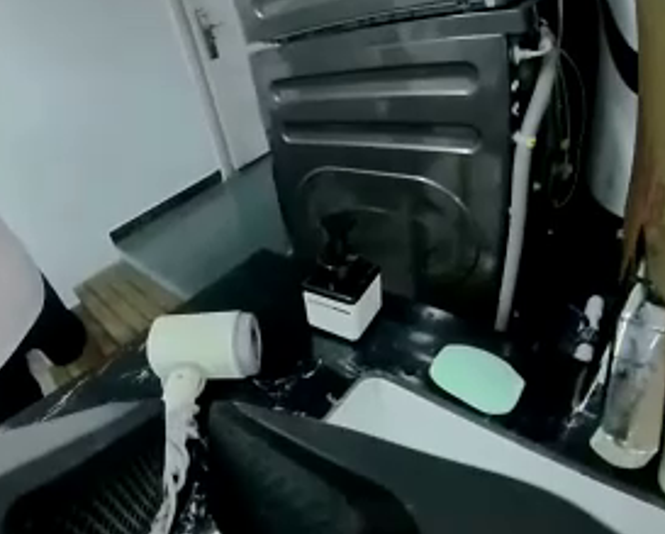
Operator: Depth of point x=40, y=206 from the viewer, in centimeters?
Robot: 155.0 cm.
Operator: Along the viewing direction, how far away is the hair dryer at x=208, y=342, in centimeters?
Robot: 37.0 cm.
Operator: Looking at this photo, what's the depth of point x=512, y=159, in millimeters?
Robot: 579 mm.
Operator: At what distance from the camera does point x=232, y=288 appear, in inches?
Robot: 21.7 in.
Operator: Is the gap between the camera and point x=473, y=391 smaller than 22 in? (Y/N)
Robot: Y.
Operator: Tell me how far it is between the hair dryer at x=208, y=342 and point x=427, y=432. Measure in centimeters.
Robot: 23.3 cm.
